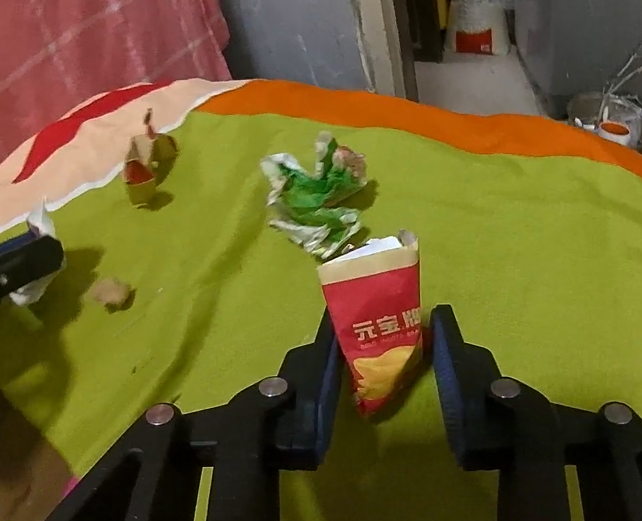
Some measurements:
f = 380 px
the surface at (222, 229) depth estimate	0.18 m.
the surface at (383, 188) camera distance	0.17 m.
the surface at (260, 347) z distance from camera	0.14 m.
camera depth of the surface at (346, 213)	0.15 m.
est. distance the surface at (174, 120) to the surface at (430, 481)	0.27 m.
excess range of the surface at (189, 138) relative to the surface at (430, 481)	0.14 m.
